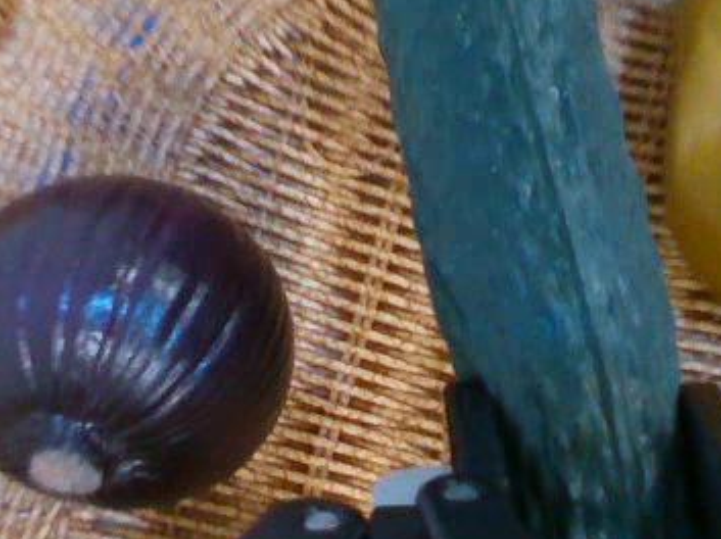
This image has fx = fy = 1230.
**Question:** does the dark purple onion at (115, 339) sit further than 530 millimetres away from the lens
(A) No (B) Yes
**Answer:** A

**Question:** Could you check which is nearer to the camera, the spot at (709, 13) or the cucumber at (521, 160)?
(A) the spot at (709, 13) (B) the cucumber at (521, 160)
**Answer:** B

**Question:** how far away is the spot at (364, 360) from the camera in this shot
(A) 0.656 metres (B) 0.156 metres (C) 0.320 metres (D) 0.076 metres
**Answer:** C

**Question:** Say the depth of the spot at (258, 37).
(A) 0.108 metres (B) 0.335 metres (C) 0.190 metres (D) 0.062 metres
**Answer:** B

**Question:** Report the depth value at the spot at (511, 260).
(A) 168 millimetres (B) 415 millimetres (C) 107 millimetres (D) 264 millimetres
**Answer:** A

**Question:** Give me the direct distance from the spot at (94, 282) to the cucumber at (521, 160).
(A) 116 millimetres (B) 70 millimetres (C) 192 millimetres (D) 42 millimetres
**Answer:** A

